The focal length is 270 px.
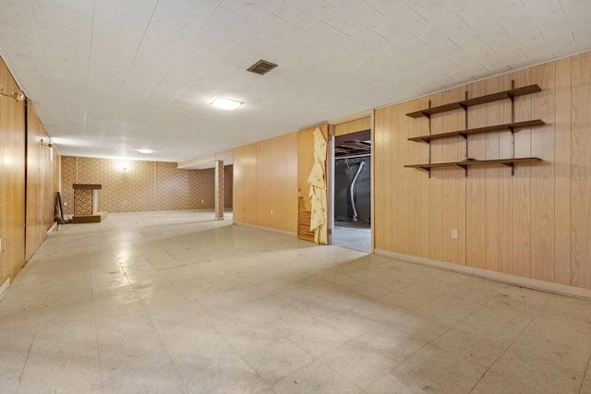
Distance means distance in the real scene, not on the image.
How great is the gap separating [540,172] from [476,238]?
1.04 metres

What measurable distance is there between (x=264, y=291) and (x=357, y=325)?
3.77 feet

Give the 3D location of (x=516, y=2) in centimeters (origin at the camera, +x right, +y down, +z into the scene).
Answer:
(170, -150, 209)

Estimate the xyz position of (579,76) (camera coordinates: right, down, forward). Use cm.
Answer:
(296, -126, 283)

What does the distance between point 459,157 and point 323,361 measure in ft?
10.7

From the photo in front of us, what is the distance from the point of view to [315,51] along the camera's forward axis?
110 inches

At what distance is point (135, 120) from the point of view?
561 cm

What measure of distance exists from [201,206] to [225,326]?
13292mm

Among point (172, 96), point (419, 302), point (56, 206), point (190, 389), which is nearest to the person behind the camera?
point (190, 389)

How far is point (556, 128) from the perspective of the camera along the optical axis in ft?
9.72

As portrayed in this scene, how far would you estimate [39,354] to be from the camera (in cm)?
181

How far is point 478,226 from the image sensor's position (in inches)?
140

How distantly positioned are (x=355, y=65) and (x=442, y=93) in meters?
1.60

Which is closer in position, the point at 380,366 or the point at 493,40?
the point at 380,366

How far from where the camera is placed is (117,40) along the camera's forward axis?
257 centimetres

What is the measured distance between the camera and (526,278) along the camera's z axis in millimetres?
3141

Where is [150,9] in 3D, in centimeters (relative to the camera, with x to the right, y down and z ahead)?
(-113, -146, 212)

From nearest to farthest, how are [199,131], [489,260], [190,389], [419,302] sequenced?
1. [190,389]
2. [419,302]
3. [489,260]
4. [199,131]

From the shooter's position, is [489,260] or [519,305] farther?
[489,260]

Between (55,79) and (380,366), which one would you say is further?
(55,79)

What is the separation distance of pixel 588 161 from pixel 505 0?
1943 mm

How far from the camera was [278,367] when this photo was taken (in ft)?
5.55

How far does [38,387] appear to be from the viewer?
1502mm
